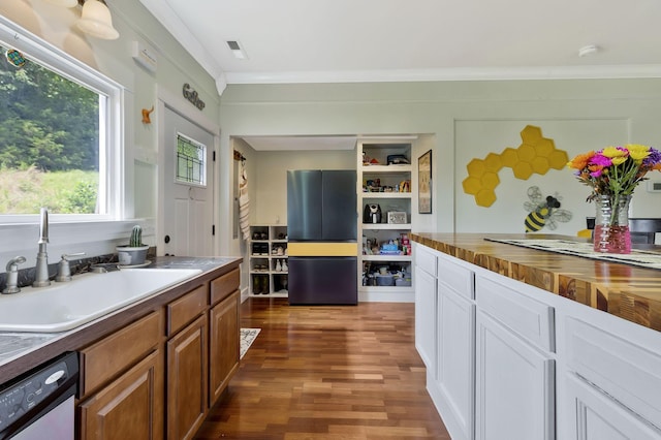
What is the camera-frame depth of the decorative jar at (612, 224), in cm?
110.0
